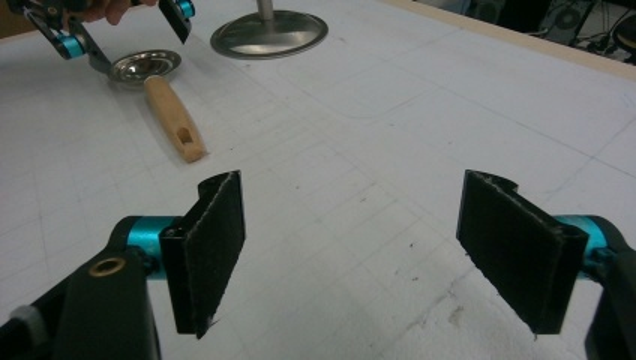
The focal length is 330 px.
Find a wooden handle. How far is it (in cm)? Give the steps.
Location: (179, 128)
Opposite edges: (162, 124), (186, 111)
Size in pixels = √((186 − 162)² + (124 − 111)²) = 27 px
True size ≈ 2.1 cm
Distance = focal length × true size ÷ size in pixels = 330 × 2.1 ÷ 27 = 25.7 cm
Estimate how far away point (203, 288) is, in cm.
7.2
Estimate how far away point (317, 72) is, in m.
0.334
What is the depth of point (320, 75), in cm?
33.0
